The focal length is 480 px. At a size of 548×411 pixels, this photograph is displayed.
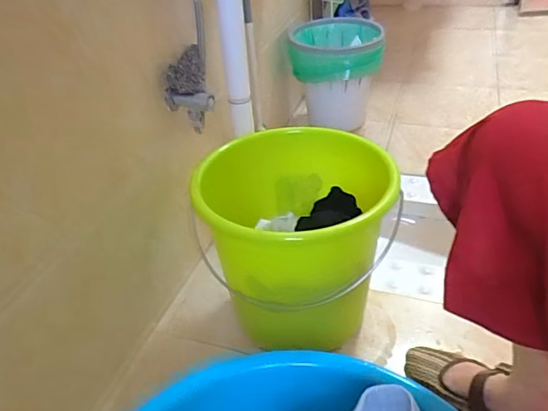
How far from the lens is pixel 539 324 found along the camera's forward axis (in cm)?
52.4

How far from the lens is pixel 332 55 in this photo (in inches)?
47.46

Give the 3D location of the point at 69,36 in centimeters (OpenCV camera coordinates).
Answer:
(-26.1, -21.6, 61.3)

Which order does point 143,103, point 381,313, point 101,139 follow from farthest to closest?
point 381,313 → point 143,103 → point 101,139

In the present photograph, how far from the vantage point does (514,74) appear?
1.70 m

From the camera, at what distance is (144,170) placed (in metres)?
0.82

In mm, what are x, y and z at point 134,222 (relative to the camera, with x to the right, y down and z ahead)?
(-233, 28, 807)

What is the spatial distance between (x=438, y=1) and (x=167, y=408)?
2208 millimetres

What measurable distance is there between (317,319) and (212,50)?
0.53 meters

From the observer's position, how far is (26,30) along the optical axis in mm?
576

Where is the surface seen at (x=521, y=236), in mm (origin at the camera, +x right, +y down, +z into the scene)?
(244, 31, 476)

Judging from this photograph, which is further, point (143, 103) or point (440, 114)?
point (440, 114)

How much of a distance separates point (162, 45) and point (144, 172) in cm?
21.4

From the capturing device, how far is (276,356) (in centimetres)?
62.0

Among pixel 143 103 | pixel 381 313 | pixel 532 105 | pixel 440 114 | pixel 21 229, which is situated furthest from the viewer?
pixel 440 114

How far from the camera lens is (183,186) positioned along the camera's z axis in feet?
3.10

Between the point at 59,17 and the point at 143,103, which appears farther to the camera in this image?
the point at 143,103

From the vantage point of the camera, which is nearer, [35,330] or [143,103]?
[35,330]

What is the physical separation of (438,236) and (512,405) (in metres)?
0.59

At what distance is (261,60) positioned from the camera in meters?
1.29

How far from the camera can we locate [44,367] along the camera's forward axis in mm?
644

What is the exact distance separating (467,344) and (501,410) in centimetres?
18.2

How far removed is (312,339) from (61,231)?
42.4cm
